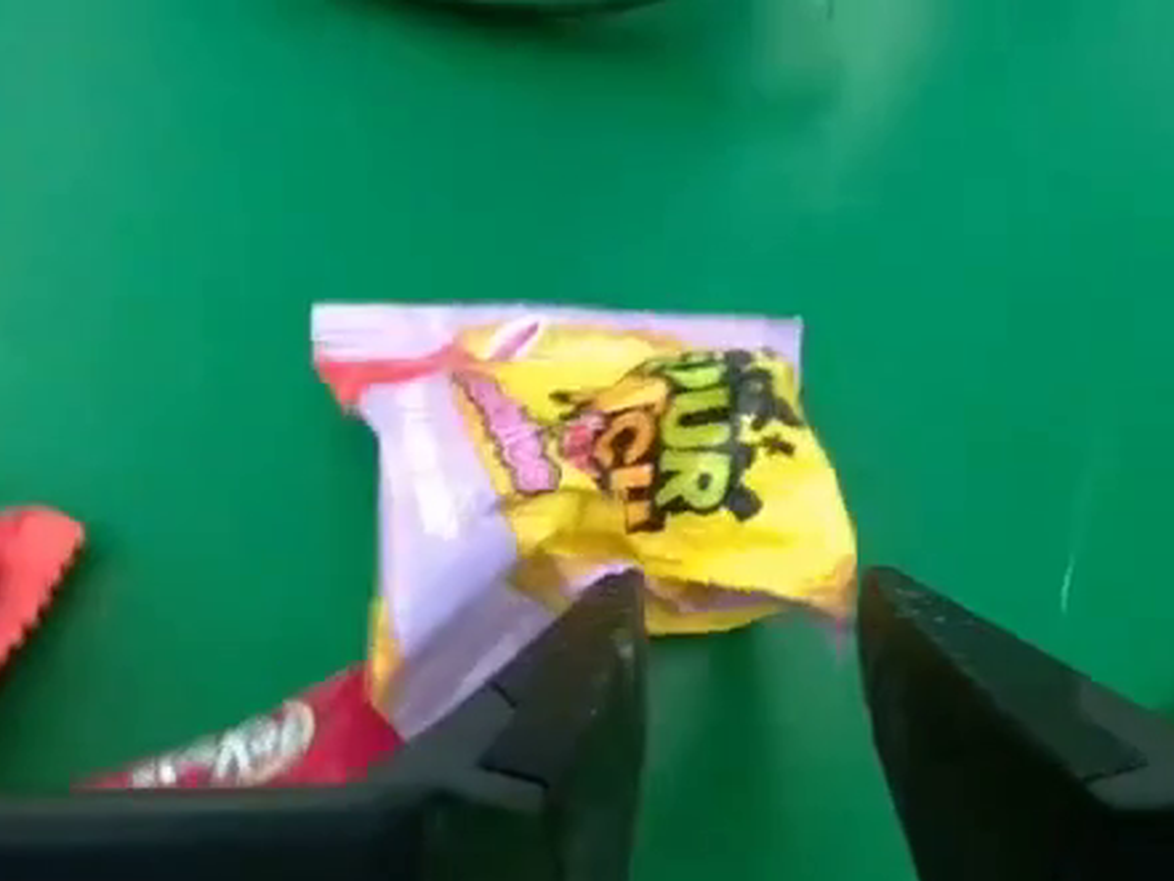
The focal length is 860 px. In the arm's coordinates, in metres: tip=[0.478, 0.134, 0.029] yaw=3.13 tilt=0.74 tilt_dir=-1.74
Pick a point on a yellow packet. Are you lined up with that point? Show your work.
Yellow packet: pixel (616, 480)
Where the gripper would land if it went straight down: (744, 622)
Offset right in the image: about -0.018 m
Offset up in the image: about 0.015 m
Image right, in the arm's axes = (cos(yaw), sin(yaw)) = (cos(3.13), sin(3.13)) = (-1.000, 0.012)
Image up, in the arm's axes = (-sin(yaw), cos(yaw)) = (-0.012, -1.000)
Move = offset right * image right + offset up * image up = -0.018 * (-1.000, 0.012) + 0.015 * (-0.012, -1.000) = (0.018, -0.015) m
Goal = tip + move = (0.478, 0.134) + (0.018, -0.015) = (0.496, 0.119) m
Distance to move = sqrt(0.018^2 + (-0.015)^2) = 0.023 m
Lined up (within 0.02 m)? 0.023 >= 0.02, so no
